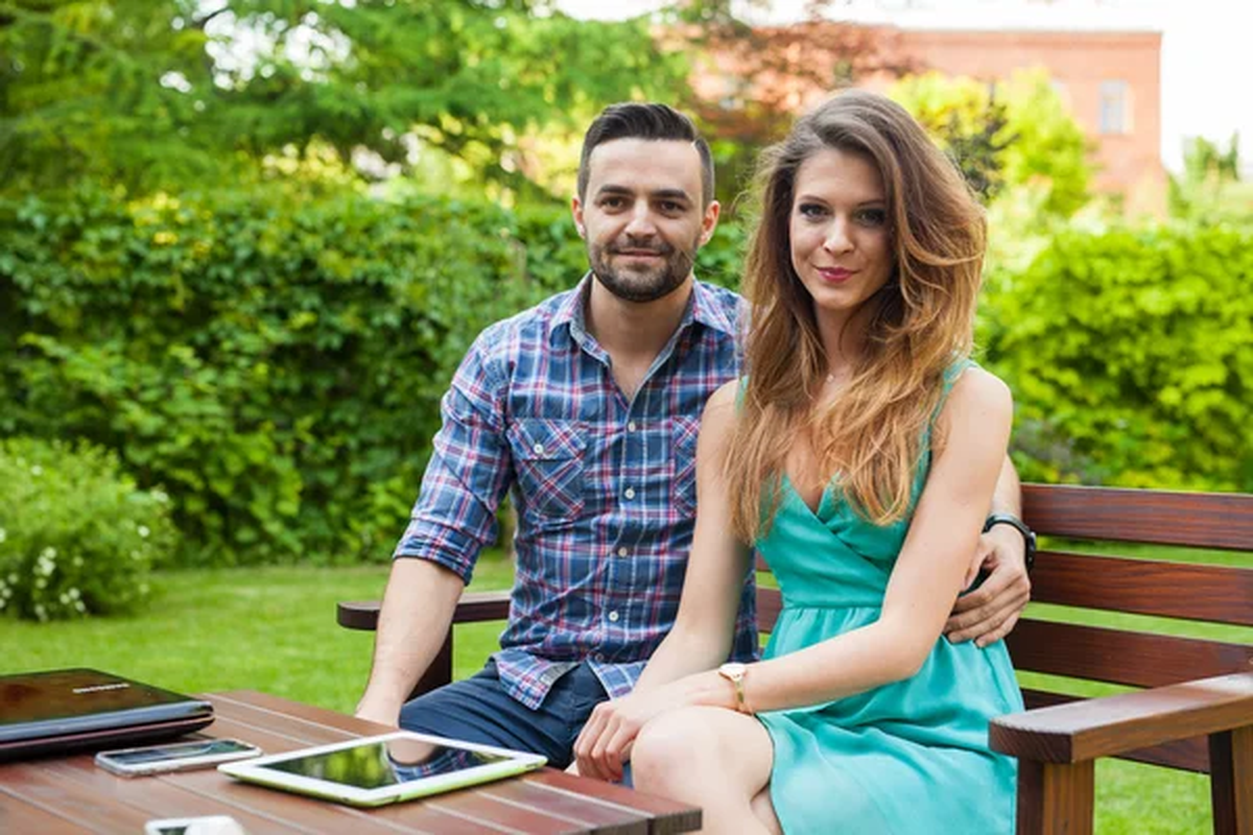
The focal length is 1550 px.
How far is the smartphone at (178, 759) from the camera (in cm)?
204.9
